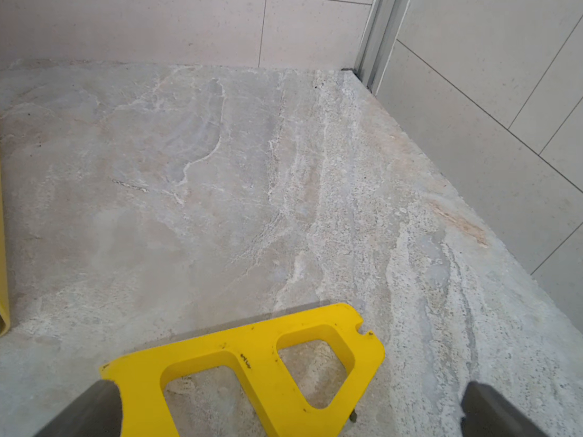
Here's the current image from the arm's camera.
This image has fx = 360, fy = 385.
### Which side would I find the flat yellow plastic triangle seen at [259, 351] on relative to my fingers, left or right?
left

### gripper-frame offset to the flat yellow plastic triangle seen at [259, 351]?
left 1.7 centimetres, then down 5.6 centimetres, then forward 6.2 centimetres

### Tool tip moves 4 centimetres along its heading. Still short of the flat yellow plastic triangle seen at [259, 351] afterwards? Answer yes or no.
yes

